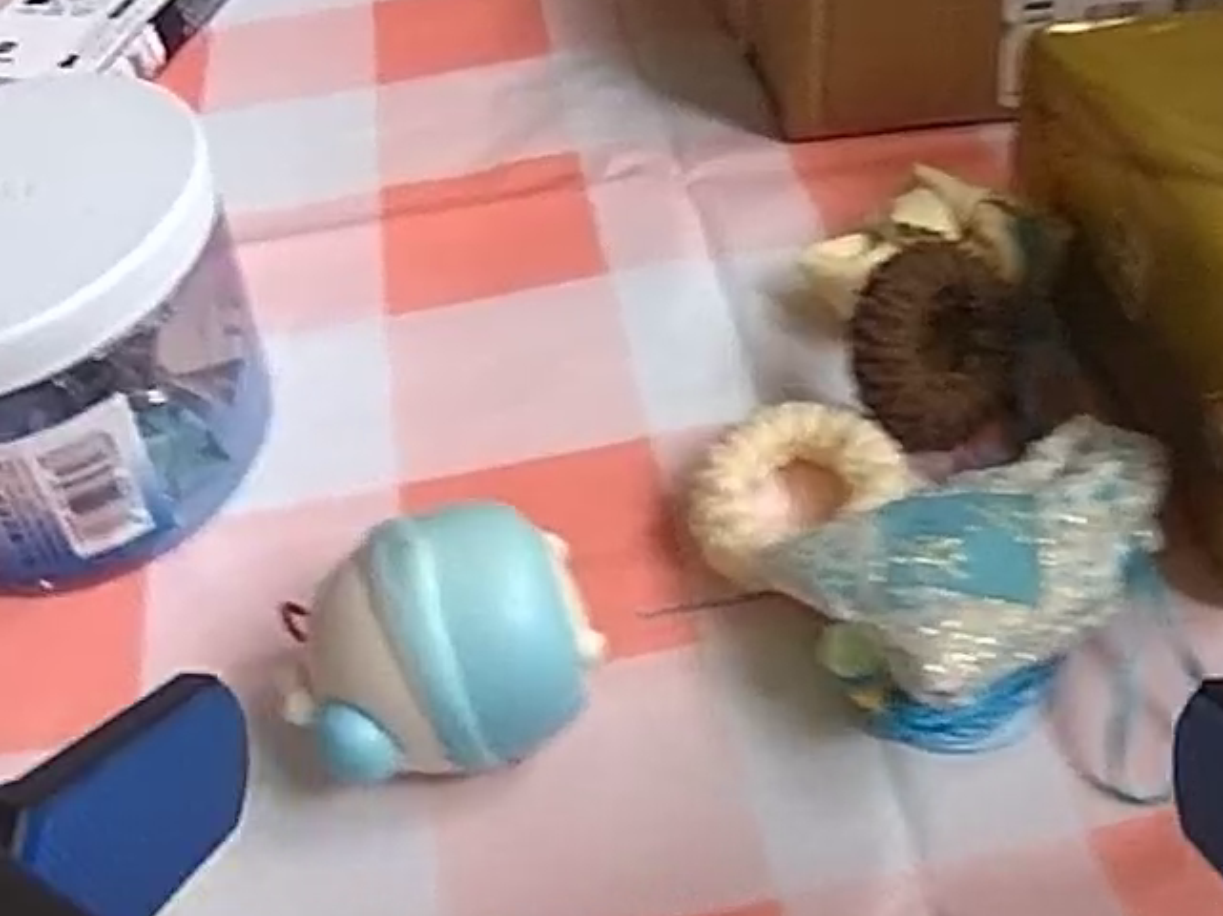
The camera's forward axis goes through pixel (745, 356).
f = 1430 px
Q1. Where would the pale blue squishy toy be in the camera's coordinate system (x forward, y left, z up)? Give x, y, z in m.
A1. (0.221, 0.042, -0.046)

